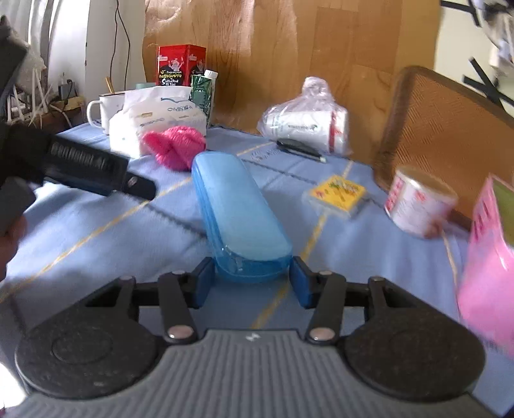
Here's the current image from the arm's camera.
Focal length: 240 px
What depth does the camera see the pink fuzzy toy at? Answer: 256 mm
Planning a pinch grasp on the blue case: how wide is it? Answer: 44 mm
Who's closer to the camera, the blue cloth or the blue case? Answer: The blue case
